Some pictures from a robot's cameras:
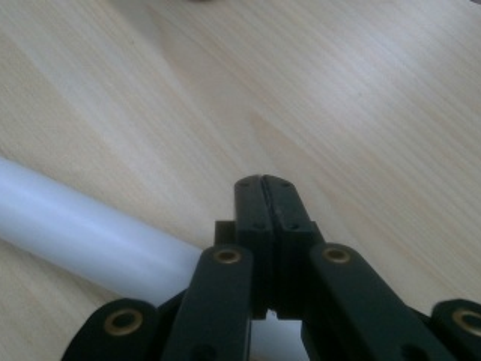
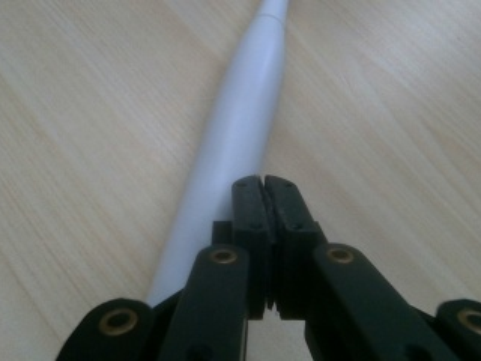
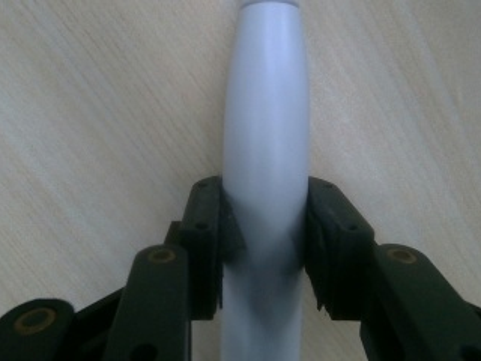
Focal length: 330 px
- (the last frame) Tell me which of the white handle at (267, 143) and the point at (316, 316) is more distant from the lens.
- The point at (316, 316).
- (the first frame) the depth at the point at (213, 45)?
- 18.2 cm.
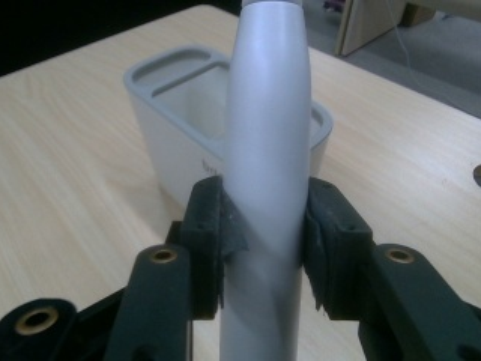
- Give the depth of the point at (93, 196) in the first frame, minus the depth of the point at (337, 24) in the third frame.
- 2.7 cm.
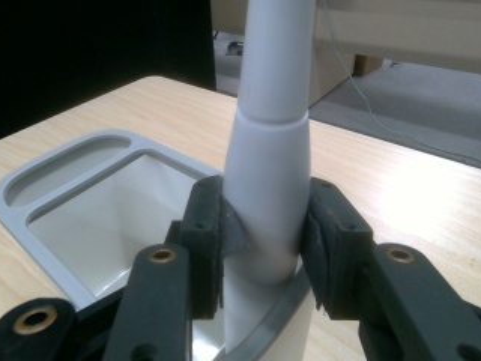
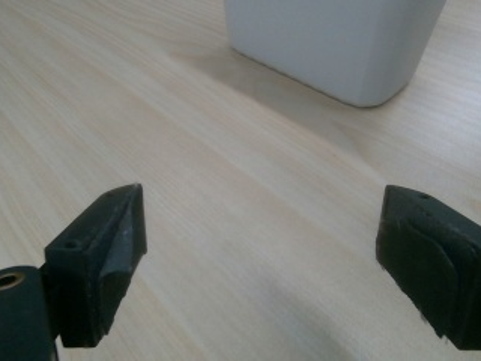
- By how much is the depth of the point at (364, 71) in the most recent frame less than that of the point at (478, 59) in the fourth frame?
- 142.4 cm.
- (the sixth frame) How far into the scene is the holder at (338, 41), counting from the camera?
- 19.4 cm.
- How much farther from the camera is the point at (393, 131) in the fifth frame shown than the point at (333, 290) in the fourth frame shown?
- 139.0 cm.
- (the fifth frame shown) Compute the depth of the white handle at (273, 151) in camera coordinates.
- 7.9 cm.
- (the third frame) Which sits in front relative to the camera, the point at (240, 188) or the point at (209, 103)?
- The point at (240, 188).
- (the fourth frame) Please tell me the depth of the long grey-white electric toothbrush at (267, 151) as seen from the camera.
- 8.3 cm.
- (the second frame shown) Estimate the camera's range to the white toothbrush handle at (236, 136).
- 11.2 cm.
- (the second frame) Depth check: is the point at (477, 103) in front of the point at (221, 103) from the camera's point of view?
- No.
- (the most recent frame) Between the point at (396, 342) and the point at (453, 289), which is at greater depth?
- The point at (396, 342).
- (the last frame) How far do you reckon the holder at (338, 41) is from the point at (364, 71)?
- 2.3 cm.
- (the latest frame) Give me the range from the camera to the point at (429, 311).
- 7.8 cm.
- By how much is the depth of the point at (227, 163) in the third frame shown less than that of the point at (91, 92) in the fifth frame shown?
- 72.1 cm.
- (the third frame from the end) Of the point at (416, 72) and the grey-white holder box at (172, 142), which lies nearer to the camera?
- The grey-white holder box at (172, 142).
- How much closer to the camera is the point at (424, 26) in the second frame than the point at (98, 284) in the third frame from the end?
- 5.3 cm.
